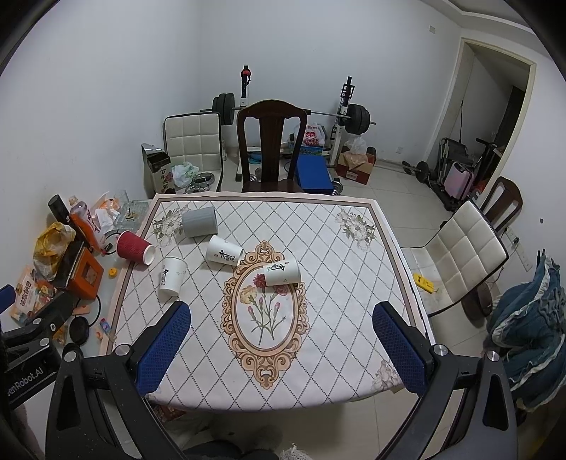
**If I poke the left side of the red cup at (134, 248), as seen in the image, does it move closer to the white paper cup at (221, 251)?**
Yes

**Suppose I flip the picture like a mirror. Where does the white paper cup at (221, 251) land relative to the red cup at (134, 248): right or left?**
Left

